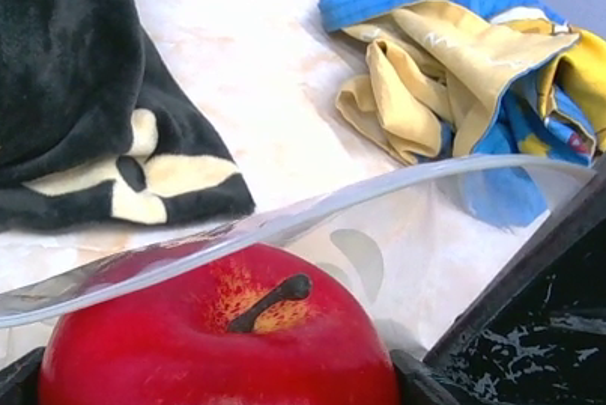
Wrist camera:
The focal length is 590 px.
- Current distance from fingertips to the dark red toy apple @ 220,402? Use meters. Number only.
= 0.047
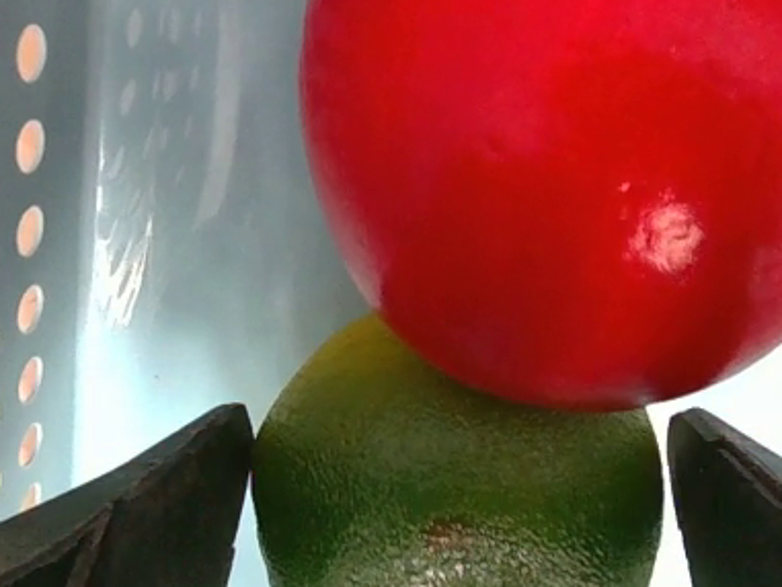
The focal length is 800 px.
- Current distance from fingertips to the dark red toy apple @ 612,81? Use meters. Number only.
= 0.083
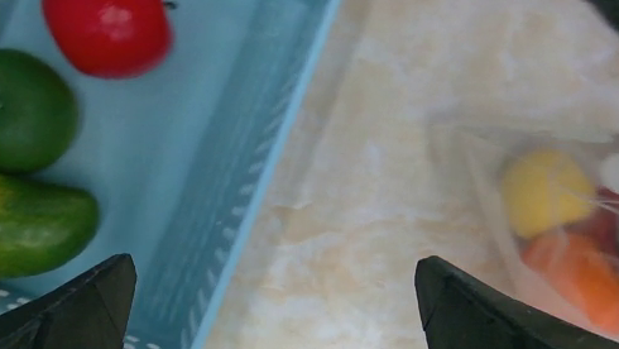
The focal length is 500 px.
- Current distance from fingertips to the basket @ 174,151? Use meters. Number only.
= 0.222
